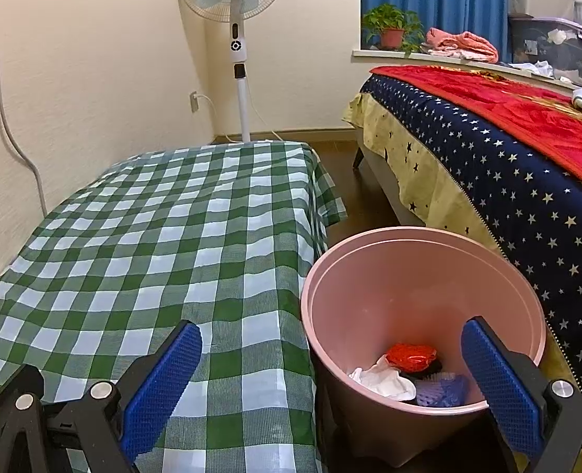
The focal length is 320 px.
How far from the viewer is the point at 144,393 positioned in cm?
7.2

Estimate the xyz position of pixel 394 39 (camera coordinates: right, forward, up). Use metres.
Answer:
(0.567, 1.545, 1.154)

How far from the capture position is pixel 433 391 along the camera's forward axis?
0.36 metres

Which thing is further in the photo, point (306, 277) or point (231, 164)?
point (231, 164)

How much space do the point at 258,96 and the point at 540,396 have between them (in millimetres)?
1689

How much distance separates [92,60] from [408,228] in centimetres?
76.3

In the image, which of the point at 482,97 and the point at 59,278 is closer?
the point at 59,278

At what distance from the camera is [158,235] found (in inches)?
15.90

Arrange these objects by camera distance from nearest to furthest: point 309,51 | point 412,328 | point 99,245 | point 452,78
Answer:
point 99,245, point 412,328, point 452,78, point 309,51

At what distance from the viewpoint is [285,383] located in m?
0.21

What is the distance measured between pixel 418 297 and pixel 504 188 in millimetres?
187

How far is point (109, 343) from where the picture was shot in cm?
25.9

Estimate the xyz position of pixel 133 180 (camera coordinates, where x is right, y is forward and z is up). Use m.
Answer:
(-0.319, 0.584, 0.110)

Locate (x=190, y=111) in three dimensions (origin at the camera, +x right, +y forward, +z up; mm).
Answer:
(-452, 1286, 542)

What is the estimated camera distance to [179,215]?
17.44 inches

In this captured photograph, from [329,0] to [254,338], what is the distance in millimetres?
1616

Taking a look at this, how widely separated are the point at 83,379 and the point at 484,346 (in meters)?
0.30

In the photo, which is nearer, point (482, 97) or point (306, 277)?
point (306, 277)

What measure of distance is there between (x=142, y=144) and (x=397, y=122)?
0.73m

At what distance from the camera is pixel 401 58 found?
1421 millimetres

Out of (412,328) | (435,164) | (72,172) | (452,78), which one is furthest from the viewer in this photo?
(452,78)

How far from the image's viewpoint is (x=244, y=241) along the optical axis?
37.2 cm

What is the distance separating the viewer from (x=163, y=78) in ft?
3.22
